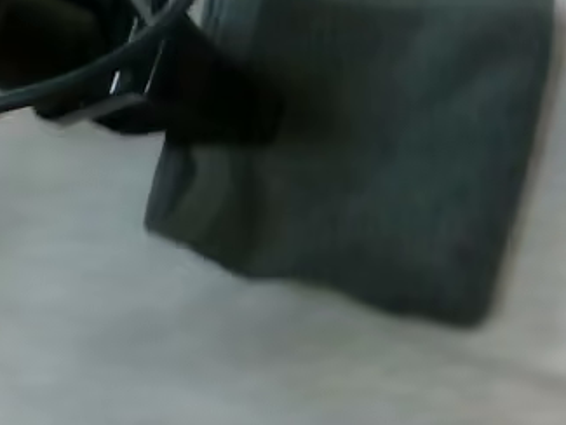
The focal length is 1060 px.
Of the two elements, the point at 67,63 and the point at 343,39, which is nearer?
the point at 67,63

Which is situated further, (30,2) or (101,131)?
(101,131)

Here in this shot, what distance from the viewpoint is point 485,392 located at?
40.7 centimetres

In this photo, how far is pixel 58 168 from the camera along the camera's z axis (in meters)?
0.556

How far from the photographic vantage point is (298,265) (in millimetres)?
467

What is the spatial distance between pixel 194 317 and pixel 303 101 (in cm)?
11.0

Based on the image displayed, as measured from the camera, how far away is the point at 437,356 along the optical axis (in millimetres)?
421

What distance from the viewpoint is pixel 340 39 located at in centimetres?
49.0

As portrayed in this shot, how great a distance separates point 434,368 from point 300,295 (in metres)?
0.072

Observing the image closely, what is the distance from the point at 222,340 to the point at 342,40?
14.7 cm

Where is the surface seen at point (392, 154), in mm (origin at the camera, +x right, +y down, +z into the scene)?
(47, -25, 461)

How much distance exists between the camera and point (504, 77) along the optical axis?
45.3cm

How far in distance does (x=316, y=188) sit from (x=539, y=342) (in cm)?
12.4

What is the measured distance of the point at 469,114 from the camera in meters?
0.452

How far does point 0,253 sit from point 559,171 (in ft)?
0.945

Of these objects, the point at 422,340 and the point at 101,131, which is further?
the point at 101,131

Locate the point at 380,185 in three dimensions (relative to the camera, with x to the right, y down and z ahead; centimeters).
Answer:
(4.2, -1.2, 46.0)

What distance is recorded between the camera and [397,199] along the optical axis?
45.5 centimetres

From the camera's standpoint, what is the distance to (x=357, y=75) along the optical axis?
48.0 cm

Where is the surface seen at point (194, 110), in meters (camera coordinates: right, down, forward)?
(-0.035, -0.040, 0.419)

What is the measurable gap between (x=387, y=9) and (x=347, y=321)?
0.470ft
